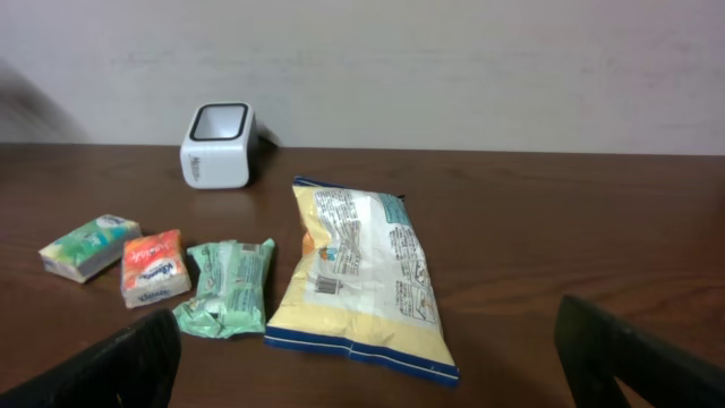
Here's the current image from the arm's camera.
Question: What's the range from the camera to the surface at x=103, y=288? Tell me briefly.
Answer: The surface at x=103, y=288 sits 34.2 centimetres from the camera.

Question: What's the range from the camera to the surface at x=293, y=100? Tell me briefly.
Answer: The surface at x=293, y=100 sits 58.7 centimetres from the camera.

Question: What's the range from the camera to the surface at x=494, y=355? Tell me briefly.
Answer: The surface at x=494, y=355 sits 27.5 centimetres from the camera.

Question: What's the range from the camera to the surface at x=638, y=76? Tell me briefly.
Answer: The surface at x=638, y=76 sits 52.3 centimetres from the camera.

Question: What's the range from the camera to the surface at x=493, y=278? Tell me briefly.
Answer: The surface at x=493, y=278 sits 34.5 centimetres from the camera.

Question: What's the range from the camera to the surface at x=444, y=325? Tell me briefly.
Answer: The surface at x=444, y=325 sits 30.0 centimetres from the camera.

